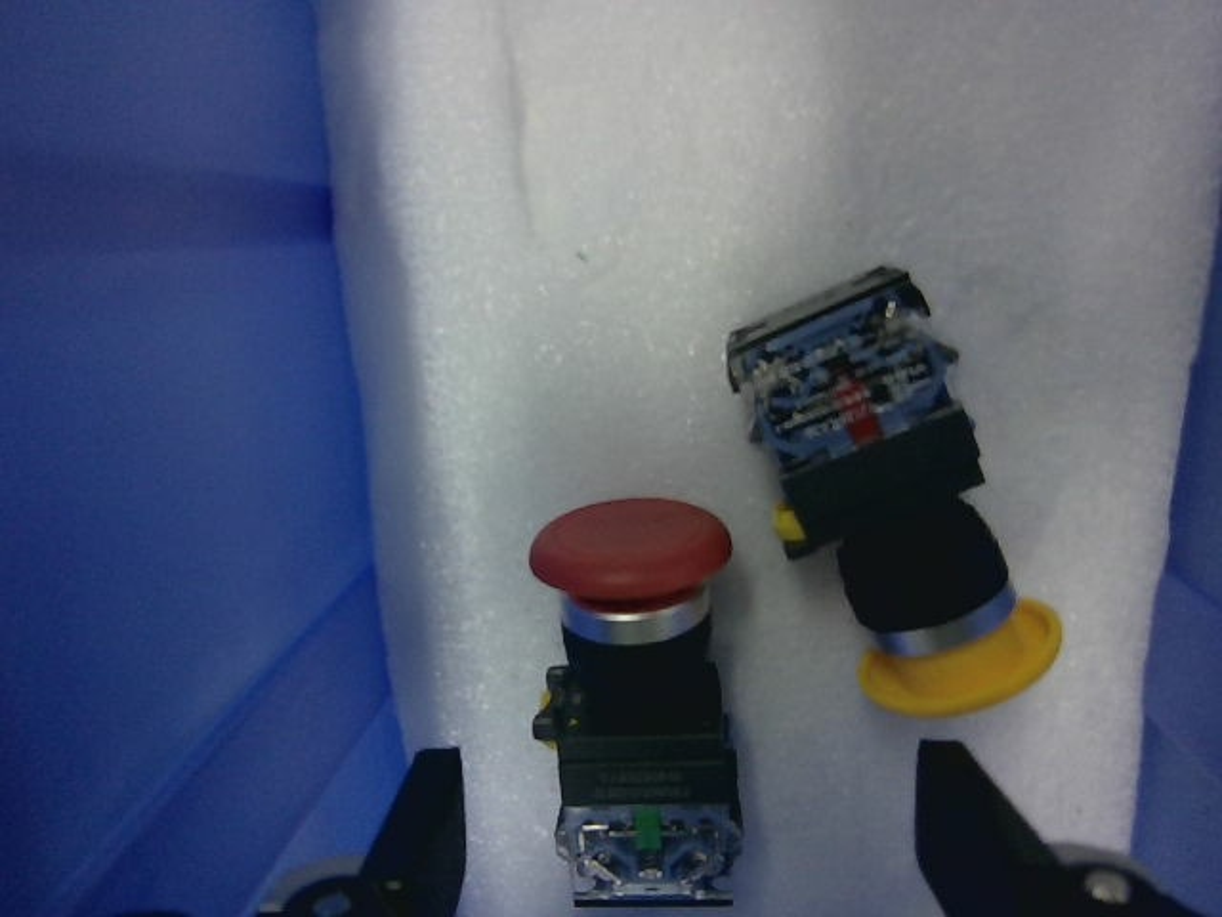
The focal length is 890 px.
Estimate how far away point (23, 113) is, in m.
0.118
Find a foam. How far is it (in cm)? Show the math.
Position in the image: (583, 186)
Edge pixels: (371, 458), (1173, 458)
Apparent span = 1173 − 371 = 802 px
Physical span ≈ 18.5 cm
Depth = focal length × physical span ÷ apparent span = 890 × 18.5 ÷ 802 = 20.5 cm
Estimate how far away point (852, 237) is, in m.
0.193
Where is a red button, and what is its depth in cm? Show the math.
Position in the image: (621, 549)
Edge pixels: (531, 551), (730, 551)
Apparent span = 730 − 531 = 199 px
Physical span ≈ 4.2 cm
Depth = focal length × physical span ÷ apparent span = 890 × 4.2 ÷ 199 = 18.8 cm
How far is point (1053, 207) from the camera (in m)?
0.188
